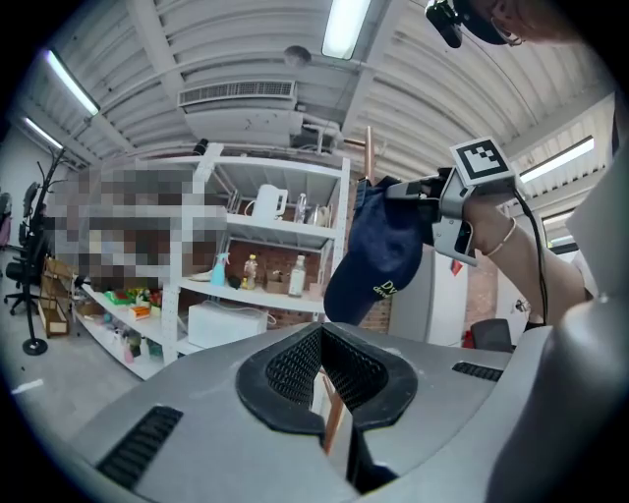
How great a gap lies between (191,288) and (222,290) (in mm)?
200

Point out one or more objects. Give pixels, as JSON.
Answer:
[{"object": "cap", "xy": [378, 253]}]

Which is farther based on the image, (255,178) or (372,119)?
(372,119)

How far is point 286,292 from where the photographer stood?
864 millimetres

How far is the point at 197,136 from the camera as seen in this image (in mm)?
1220

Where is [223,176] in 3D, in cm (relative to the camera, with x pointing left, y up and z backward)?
(76.5, 60.6, -102.0)

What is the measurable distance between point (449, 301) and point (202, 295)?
2183 millimetres

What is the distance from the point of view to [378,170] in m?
1.51

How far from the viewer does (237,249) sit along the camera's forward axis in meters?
1.33

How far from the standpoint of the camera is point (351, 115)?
112.3cm

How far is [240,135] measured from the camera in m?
1.29

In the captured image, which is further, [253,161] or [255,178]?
[255,178]

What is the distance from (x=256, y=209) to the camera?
84.2 centimetres

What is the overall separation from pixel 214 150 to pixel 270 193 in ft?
1.85

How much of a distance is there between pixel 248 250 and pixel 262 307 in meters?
0.56

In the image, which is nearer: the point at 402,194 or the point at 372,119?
the point at 402,194

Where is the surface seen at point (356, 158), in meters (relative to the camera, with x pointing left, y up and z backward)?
(-0.412, 0.980, -1.411)

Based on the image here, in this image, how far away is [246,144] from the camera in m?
1.36
